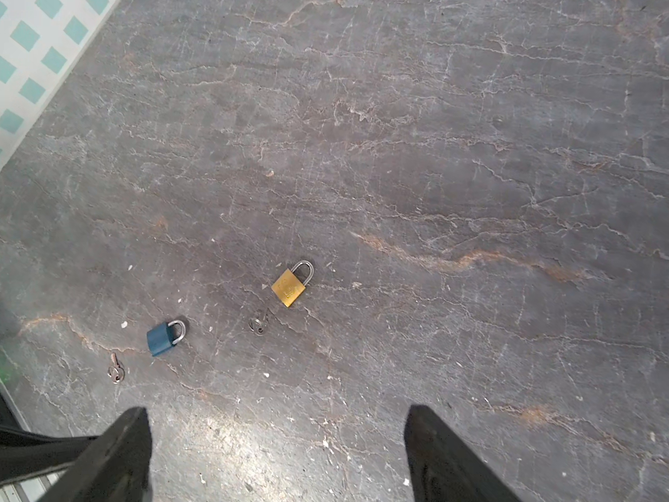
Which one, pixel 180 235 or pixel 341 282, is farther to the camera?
pixel 180 235

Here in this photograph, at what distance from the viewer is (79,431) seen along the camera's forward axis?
32.7 cm

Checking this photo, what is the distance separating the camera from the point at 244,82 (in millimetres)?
389

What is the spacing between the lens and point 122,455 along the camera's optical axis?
7.5 cm

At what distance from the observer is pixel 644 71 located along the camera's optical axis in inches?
12.59

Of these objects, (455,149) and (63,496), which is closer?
(63,496)

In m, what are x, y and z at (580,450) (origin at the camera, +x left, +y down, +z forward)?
(-0.164, 0.127, 0.271)

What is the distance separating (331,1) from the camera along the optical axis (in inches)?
15.47

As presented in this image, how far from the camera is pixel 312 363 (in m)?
0.31

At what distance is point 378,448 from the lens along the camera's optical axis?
0.29m

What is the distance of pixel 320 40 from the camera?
15.09 inches

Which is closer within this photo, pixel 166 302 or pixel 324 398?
pixel 324 398

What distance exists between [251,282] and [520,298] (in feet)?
0.75

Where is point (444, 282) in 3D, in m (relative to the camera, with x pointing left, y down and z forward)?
(-0.088, 0.024, 0.307)

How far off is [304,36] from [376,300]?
293mm

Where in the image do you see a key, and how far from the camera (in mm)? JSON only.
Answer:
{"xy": [259, 324], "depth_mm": 321}

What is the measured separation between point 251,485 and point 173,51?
0.48 metres

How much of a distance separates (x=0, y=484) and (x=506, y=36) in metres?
0.45
